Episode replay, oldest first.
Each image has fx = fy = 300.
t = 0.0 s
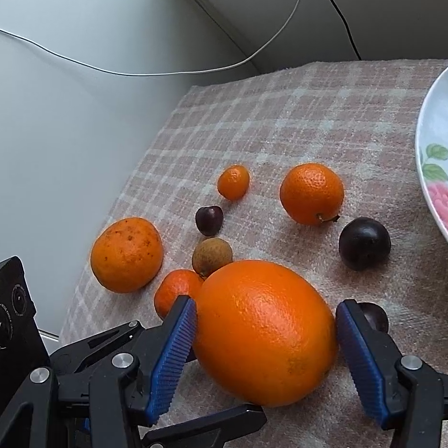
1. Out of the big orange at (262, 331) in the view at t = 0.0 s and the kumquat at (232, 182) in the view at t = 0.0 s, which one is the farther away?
kumquat
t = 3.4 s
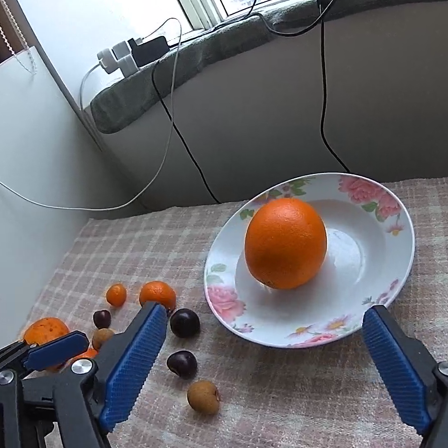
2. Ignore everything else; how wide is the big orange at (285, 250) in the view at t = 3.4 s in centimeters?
6.2
